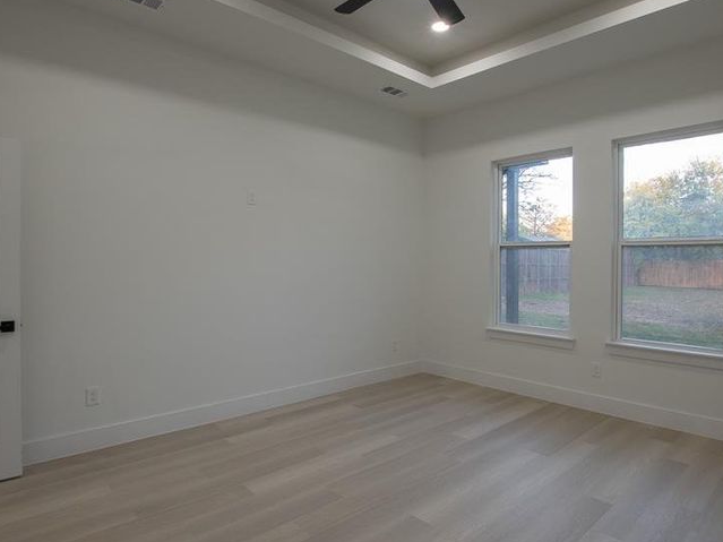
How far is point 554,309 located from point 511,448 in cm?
173

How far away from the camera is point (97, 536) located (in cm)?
236

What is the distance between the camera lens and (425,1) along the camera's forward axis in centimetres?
361

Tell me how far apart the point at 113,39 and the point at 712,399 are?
17.1 feet

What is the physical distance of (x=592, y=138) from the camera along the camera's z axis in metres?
4.23

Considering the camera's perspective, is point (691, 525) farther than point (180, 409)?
No

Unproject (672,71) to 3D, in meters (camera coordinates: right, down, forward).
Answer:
(2.52, -1.61, 3.72)

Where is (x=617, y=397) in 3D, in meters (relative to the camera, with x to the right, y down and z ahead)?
(2.22, 1.09, 4.09)

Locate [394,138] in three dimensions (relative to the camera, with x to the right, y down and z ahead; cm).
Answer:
(39, -153, 544)

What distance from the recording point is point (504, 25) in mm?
3956

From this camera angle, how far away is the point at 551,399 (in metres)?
4.52

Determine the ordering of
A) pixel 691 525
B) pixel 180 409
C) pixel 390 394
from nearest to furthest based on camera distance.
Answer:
pixel 691 525 → pixel 180 409 → pixel 390 394

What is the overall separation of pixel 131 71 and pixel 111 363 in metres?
2.16

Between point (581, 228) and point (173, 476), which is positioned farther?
point (581, 228)

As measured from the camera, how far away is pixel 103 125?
345 cm

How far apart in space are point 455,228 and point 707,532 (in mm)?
3606

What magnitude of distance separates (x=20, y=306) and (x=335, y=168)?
2.89m

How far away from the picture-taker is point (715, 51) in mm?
3496

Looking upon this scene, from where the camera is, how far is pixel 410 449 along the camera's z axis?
3.40m

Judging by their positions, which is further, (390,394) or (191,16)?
(390,394)

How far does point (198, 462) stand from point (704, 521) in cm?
295

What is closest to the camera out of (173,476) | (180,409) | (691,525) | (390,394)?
(691,525)

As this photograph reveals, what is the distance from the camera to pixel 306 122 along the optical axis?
15.1 ft
